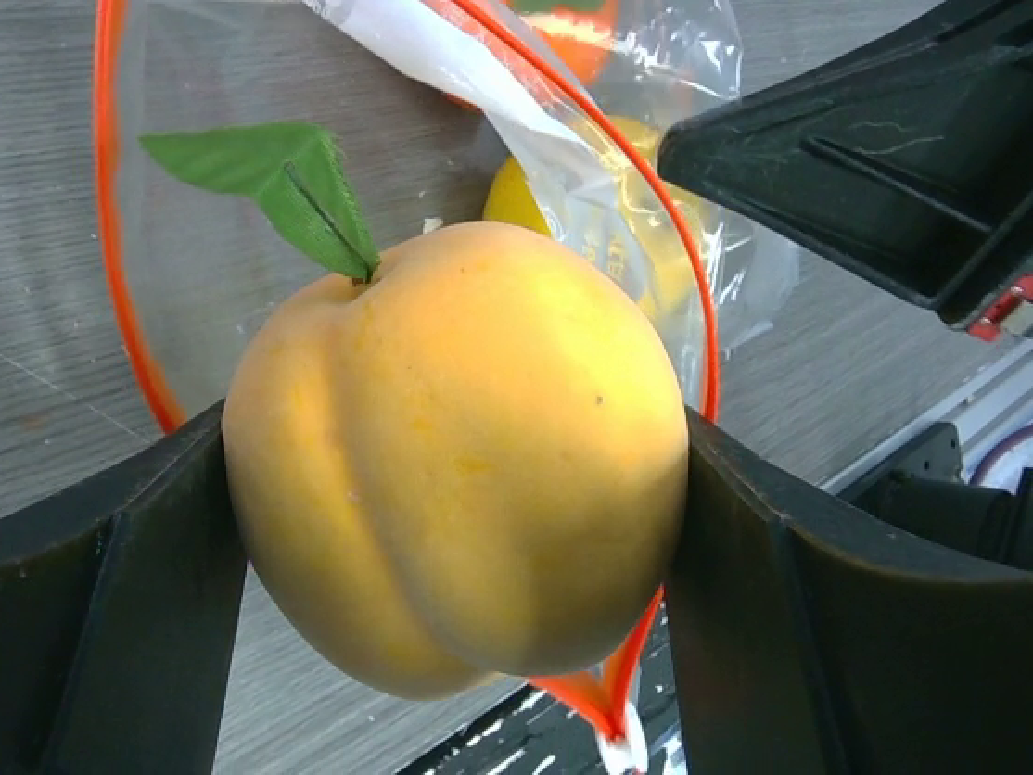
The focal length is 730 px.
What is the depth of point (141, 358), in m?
0.22
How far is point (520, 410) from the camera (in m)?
0.10
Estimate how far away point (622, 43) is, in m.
0.34
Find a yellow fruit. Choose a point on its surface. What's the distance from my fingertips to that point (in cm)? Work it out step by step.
Where the fingertips would meet: at (451, 416), depth ≈ 14.9 cm
Yellow fruit: at (455, 432), depth ≈ 9.5 cm
Ahead = object depth − fingertip depth = 9.5 − 14.9 = -5.4 cm
Right of the fingertips ≈ 0.1 cm
Down from the fingertips ≈ -0.4 cm
Distance = √(ahead² + right² + down²) = √((-5.4)² + 0.1² + (-0.4)²) = 5.4 cm
